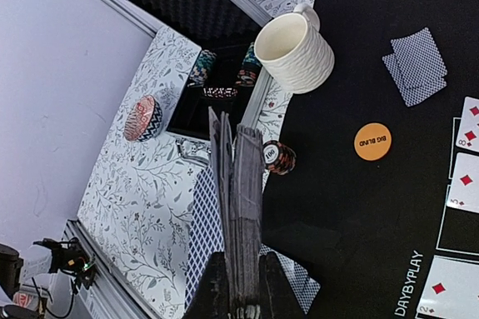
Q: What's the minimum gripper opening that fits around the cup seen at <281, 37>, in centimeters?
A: 9.2
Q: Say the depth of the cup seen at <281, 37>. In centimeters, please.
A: 41.9
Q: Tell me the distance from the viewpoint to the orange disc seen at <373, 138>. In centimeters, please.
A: 32.5
